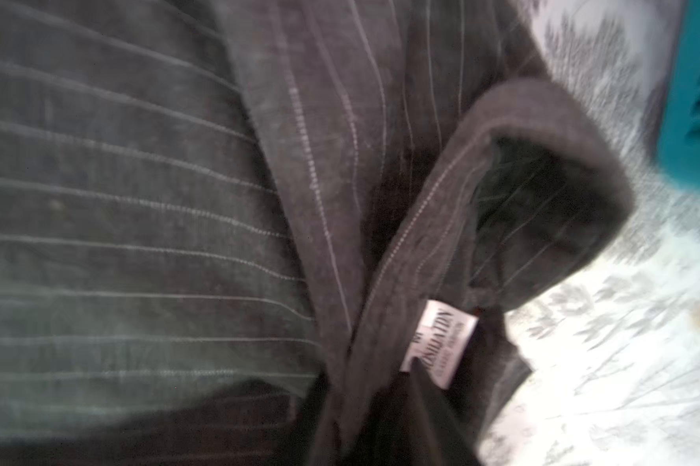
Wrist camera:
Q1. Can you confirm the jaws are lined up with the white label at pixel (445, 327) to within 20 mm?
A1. Nope

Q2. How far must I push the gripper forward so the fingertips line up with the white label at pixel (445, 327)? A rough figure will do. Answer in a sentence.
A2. The forward distance from the fingertips along the approach axis to the white label at pixel (445, 327) is 6 mm.

